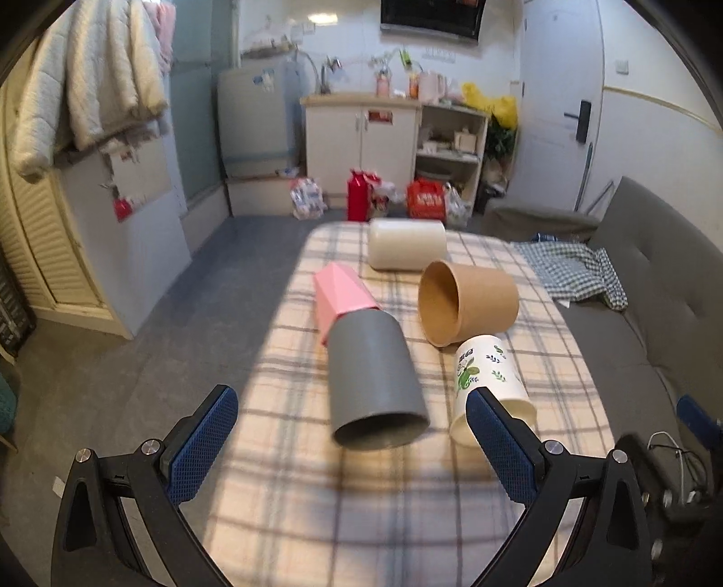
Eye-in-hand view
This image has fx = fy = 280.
Guess how far the point at (461, 309) is from the lens.
24 centimetres

What's the distance from my viewpoint to the point at (302, 148)?
173 centimetres

In this picture, how far from the camera is the point at (201, 291)?
118 centimetres

